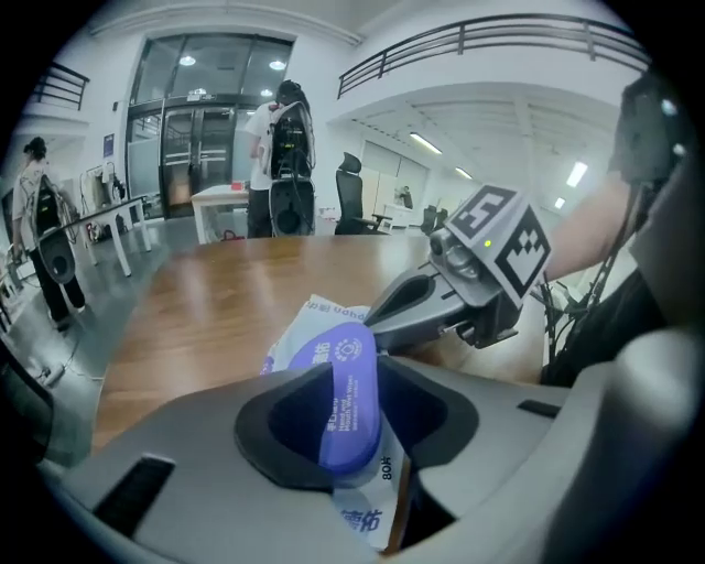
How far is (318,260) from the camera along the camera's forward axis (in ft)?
1.196

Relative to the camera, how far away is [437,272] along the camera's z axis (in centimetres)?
16.3

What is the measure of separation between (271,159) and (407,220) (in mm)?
5137

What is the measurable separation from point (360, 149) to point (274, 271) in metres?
4.675

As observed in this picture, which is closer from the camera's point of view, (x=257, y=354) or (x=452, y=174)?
(x=257, y=354)

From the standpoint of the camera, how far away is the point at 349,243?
49.6 cm

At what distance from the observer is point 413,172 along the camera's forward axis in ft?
15.816

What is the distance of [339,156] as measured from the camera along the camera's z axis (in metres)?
3.458

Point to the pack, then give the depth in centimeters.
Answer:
(314, 318), 17.6 centimeters

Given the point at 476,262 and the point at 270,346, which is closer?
the point at 476,262

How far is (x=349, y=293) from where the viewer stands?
277 millimetres

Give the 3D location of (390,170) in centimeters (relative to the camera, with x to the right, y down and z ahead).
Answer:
(107.2, -325.1, 435.9)

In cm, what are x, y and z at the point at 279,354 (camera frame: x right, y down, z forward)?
(-6.8, 6.8, 13.5)

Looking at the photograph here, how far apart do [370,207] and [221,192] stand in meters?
4.271

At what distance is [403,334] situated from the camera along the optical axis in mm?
142

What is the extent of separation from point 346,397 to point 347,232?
147.2cm

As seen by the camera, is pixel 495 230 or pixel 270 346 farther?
pixel 270 346

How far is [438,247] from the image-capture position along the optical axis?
15.5 cm
